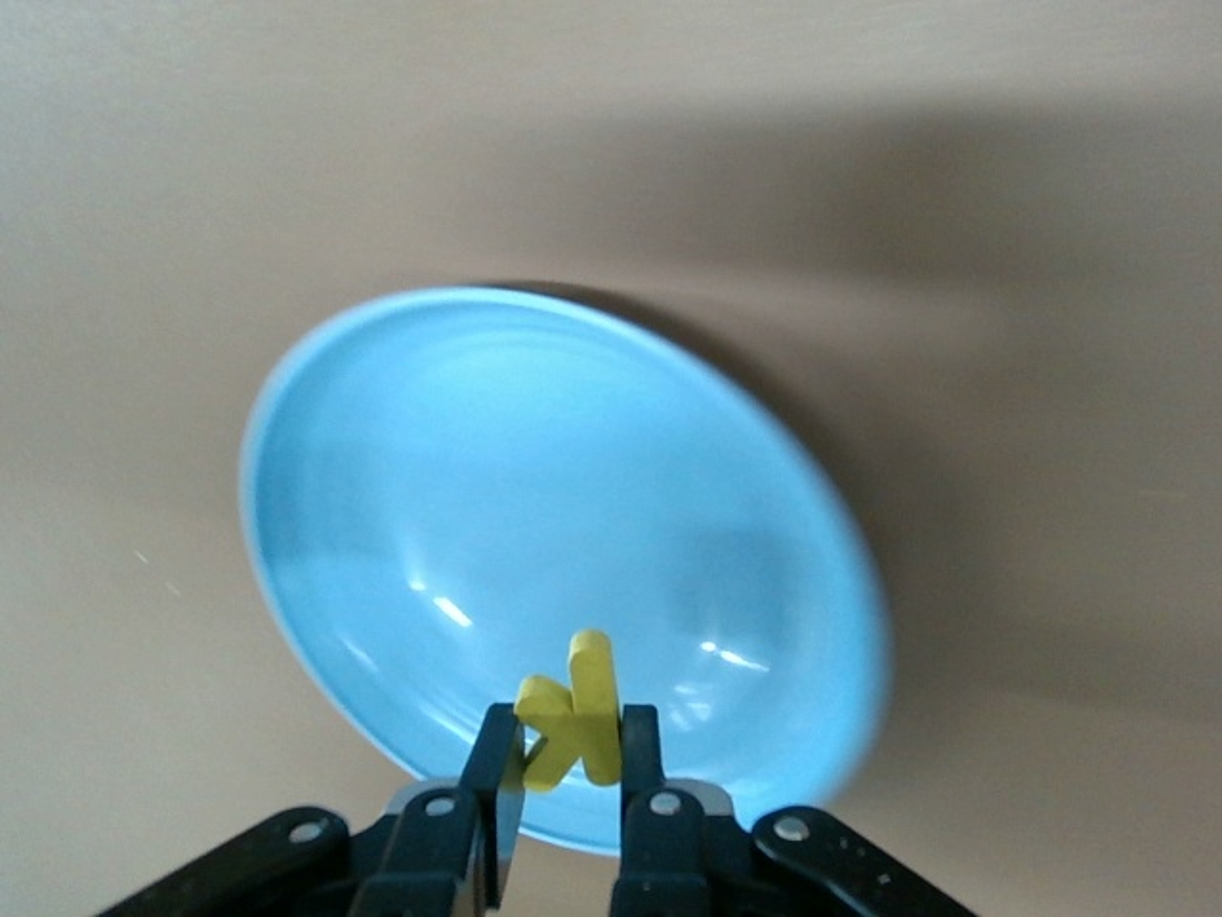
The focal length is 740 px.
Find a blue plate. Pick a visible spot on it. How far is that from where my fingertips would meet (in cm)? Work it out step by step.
Where the fingertips would meet: pixel (570, 746), depth ≈ 16.4 cm
Blue plate: pixel (489, 472), depth ≈ 22.1 cm
Ahead = object depth − fingertip depth = 22.1 − 16.4 = 5.7 cm
Right of the fingertips ≈ -2.8 cm
Down from the fingertips ≈ -6.0 cm
Distance = √(ahead² + right² + down²) = √(5.7² + (-2.8)² + (-6.0)²) = 8.7 cm
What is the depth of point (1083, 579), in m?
0.184
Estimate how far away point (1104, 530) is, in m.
0.177
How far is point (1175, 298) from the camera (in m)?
0.152
